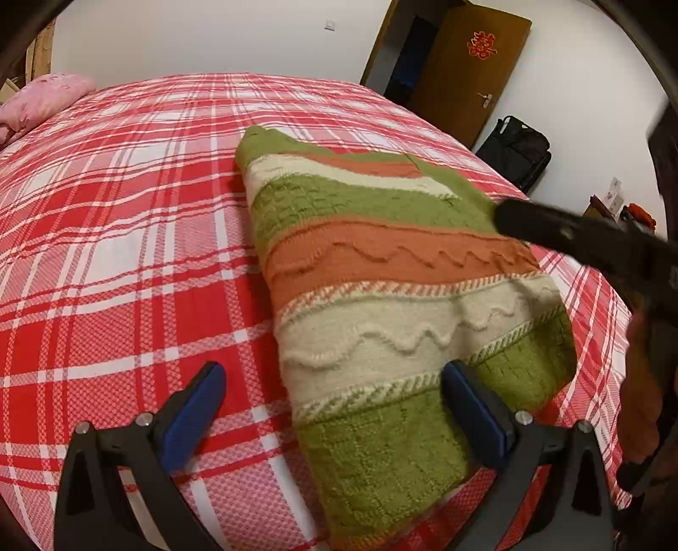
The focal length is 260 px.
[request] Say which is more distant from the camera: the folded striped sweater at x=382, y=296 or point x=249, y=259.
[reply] point x=249, y=259
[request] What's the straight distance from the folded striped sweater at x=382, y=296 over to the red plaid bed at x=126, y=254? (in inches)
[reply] 6.1 inches
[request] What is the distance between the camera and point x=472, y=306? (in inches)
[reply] 4.6 inches
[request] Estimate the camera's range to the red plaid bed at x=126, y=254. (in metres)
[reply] 0.127 metres
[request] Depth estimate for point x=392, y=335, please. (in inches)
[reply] 3.7 inches
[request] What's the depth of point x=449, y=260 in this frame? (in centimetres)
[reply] 13.0 centimetres
